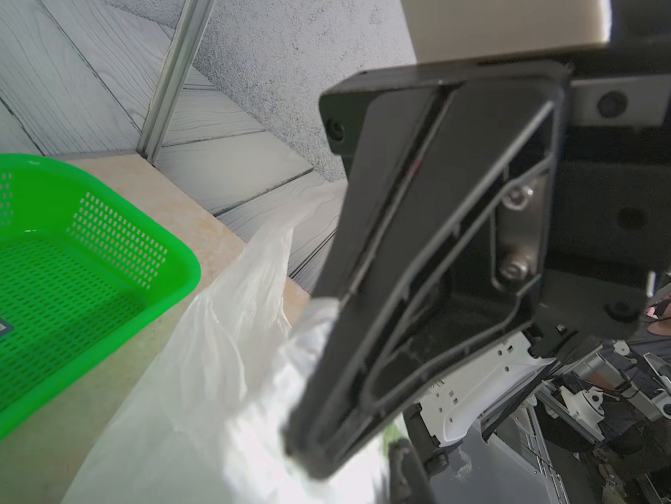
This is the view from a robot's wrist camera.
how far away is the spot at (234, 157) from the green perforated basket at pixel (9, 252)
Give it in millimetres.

418

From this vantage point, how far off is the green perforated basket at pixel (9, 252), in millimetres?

461

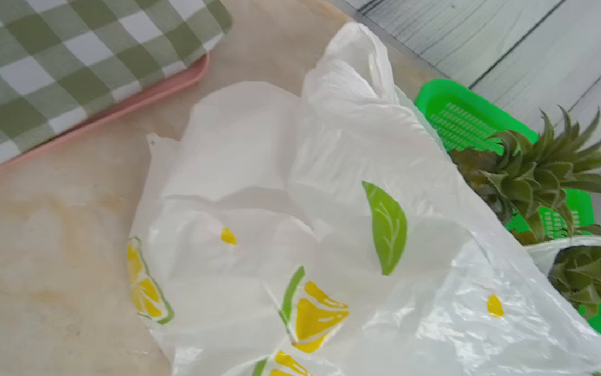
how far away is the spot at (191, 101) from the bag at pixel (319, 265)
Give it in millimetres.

190

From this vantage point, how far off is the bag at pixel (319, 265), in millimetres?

236

